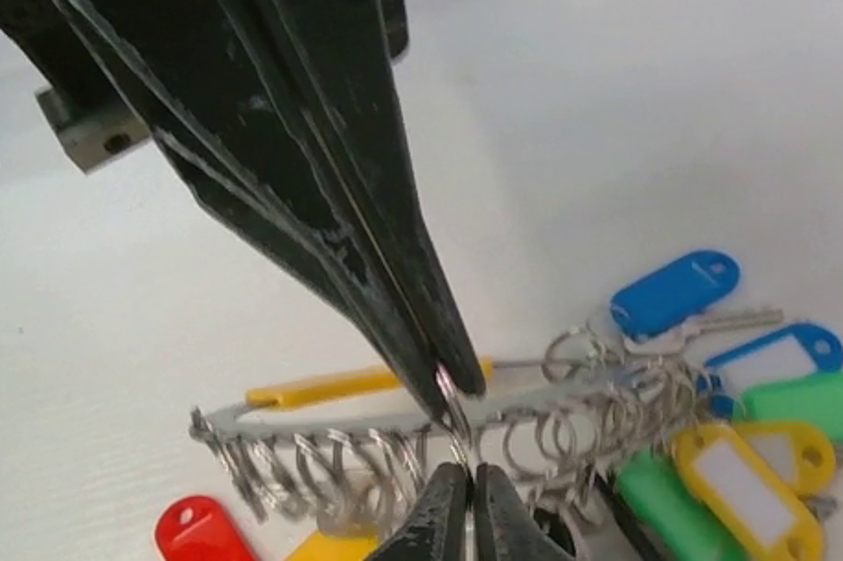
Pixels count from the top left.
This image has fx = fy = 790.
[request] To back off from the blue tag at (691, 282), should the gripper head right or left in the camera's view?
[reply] Left.
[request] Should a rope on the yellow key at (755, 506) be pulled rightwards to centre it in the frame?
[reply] No.
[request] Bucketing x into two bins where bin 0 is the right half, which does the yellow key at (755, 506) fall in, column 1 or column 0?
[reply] Column 0.
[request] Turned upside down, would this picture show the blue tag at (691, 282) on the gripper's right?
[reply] No.
